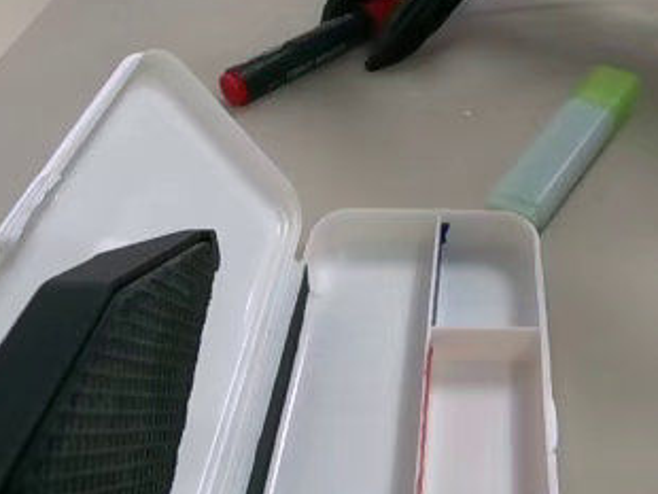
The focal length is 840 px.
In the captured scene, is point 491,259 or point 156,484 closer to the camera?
point 156,484

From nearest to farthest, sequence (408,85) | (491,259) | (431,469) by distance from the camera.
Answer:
1. (431,469)
2. (491,259)
3. (408,85)

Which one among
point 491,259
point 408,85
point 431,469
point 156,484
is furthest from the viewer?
point 408,85

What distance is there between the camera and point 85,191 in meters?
0.244

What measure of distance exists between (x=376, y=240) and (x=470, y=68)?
0.471ft

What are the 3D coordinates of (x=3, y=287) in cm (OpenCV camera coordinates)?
(-7.6, 0.9, 21.2)

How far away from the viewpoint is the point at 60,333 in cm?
7.4

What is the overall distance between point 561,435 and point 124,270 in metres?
0.199

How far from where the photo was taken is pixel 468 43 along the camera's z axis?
1.462ft

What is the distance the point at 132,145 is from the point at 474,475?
14.3 cm

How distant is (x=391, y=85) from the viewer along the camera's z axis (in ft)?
1.376

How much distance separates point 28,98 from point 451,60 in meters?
0.216

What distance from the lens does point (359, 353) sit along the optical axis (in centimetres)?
28.6

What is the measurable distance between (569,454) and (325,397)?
79 millimetres

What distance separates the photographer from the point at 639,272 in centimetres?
29.9

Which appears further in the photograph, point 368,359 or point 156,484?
point 368,359

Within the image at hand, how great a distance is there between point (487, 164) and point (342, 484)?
16.3 centimetres

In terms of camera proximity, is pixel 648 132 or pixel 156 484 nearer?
pixel 156 484

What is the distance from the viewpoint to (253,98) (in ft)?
1.376

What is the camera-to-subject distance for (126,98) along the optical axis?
0.271m

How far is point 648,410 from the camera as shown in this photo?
9.98 inches

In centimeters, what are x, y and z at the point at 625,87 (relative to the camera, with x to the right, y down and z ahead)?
(13.8, -7.5, 37.9)

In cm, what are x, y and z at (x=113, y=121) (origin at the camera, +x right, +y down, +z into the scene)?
(-6.4, -3.8, 26.3)
